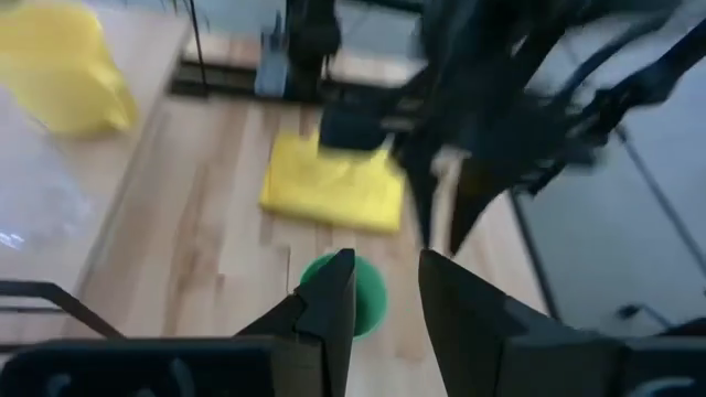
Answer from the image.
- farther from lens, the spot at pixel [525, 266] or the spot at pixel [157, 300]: the spot at pixel [525, 266]
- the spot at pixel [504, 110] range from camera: 186 millimetres
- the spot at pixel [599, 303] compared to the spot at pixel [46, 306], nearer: the spot at pixel [46, 306]
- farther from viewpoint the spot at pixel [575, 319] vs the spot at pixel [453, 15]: the spot at pixel [575, 319]
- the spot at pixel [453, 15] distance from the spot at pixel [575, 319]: 1725 millimetres
